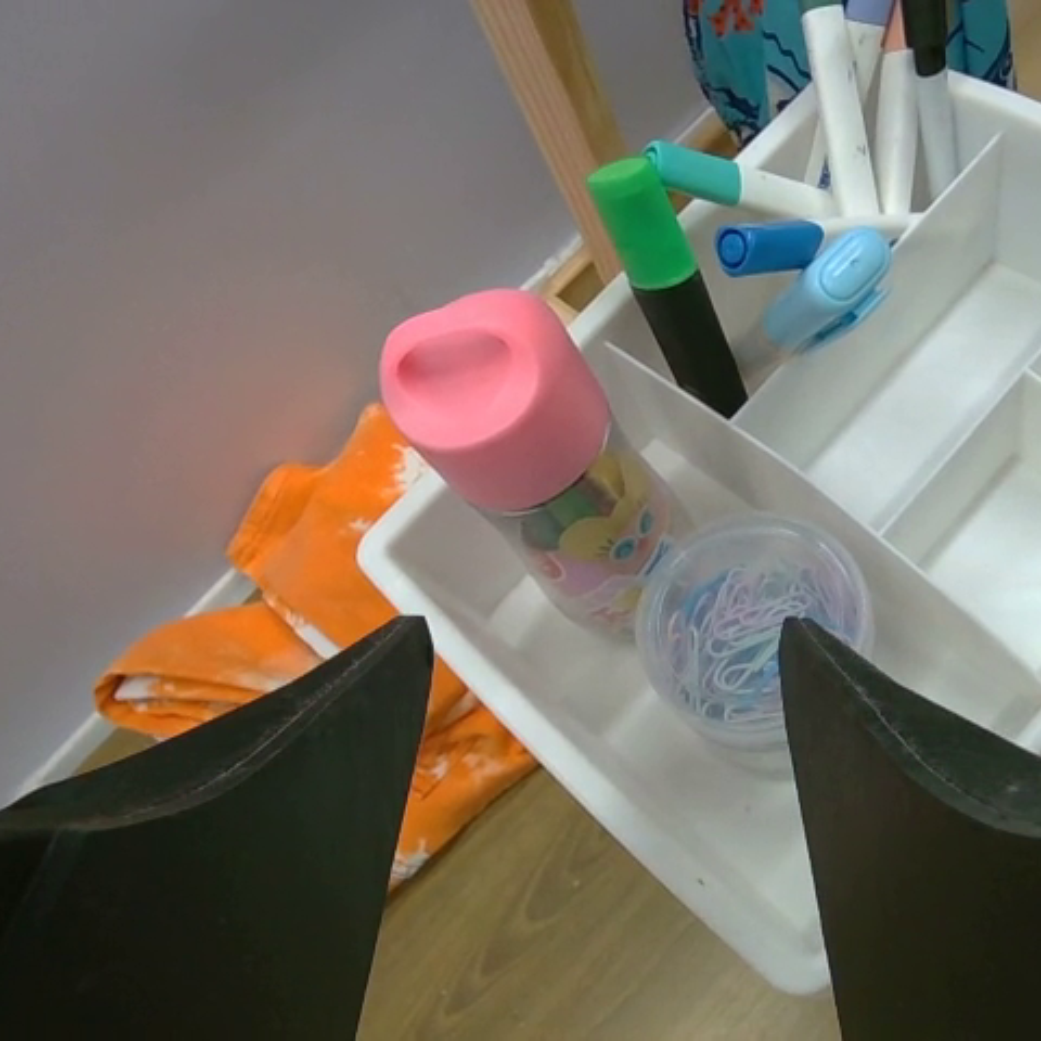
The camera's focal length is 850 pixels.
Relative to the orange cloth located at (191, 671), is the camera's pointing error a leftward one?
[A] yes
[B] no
[B]
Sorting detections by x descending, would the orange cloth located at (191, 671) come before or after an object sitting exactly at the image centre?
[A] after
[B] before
[A]
